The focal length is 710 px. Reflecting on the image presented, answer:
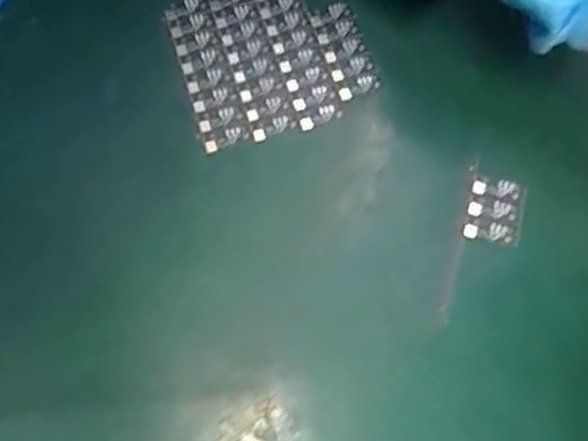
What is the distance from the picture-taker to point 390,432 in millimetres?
323

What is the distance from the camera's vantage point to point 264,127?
1.189ft

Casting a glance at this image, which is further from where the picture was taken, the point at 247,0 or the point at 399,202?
the point at 247,0

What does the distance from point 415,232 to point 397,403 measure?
0.08m

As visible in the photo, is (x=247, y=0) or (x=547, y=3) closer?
(x=547, y=3)

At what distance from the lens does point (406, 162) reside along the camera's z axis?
14.41 inches

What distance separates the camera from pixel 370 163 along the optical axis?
1.198 ft

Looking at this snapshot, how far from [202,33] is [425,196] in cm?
14.8

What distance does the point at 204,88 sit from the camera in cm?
36.7

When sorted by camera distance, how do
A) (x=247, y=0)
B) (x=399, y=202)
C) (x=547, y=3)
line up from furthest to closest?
(x=247, y=0) > (x=399, y=202) > (x=547, y=3)

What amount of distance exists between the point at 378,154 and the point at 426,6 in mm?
99

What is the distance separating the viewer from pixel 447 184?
35.9cm

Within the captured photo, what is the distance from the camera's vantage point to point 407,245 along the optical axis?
35.1 cm

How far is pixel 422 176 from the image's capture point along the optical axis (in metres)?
0.36

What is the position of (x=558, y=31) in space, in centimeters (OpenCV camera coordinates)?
(11.8, -8.5, 33.0)

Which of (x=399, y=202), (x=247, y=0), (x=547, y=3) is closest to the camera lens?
(x=547, y=3)

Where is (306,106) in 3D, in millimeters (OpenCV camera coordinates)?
(6, -59, 369)

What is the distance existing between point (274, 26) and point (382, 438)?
22.2cm

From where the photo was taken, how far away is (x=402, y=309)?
0.34 metres

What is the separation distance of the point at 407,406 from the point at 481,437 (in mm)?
34

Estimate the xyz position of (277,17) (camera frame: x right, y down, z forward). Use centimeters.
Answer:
(-0.9, -11.3, 39.5)

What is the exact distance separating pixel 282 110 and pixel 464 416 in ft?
0.56
